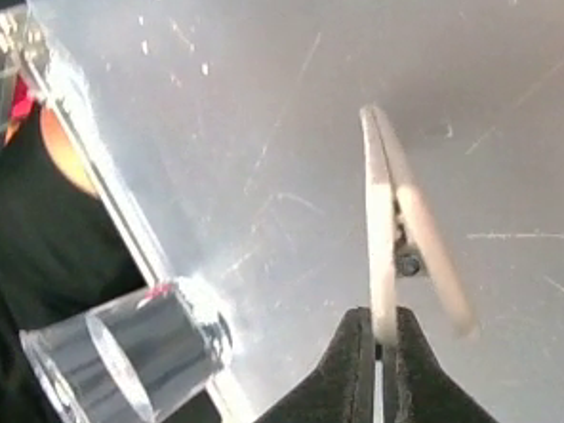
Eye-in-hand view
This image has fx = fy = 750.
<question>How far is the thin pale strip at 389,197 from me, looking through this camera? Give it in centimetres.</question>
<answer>About 13.4 cm from the camera.</answer>
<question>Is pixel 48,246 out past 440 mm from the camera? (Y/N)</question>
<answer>Y</answer>
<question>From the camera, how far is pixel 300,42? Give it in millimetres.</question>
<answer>I'd say 245 mm.</answer>
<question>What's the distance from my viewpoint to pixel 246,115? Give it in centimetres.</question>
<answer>Roughly 30.0 cm.</answer>
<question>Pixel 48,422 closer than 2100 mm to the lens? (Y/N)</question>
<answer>Y</answer>
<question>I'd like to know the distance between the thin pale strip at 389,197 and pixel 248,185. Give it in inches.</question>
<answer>~7.8 in</answer>
